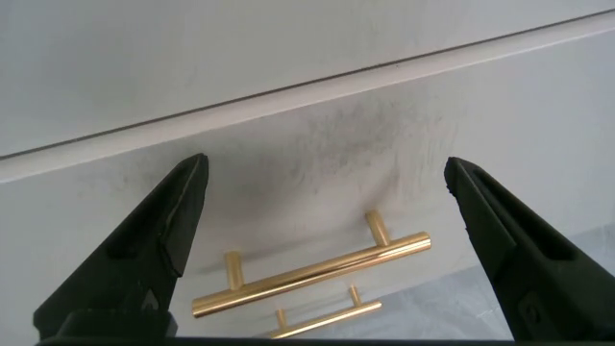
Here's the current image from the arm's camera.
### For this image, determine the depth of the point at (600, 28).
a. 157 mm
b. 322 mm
a

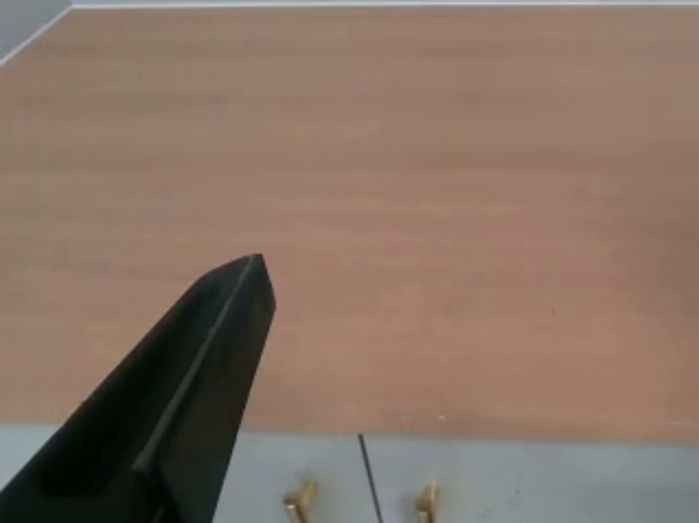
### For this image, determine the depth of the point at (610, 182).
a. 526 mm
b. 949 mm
a

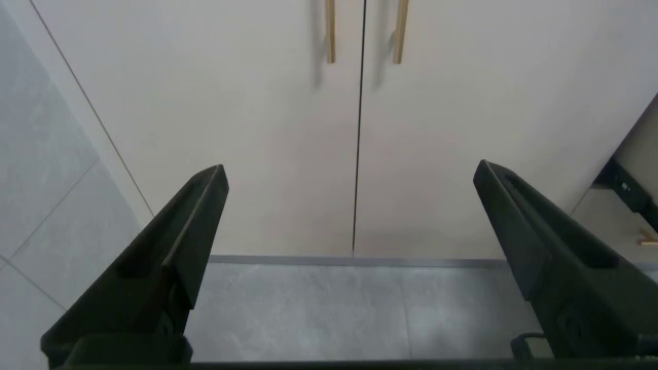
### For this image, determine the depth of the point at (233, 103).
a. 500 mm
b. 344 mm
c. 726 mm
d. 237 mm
a

